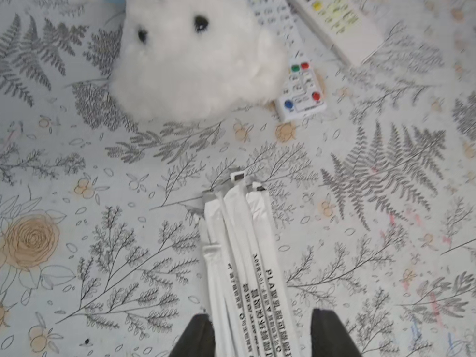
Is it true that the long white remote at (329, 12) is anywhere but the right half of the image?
no
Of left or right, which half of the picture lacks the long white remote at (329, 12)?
left
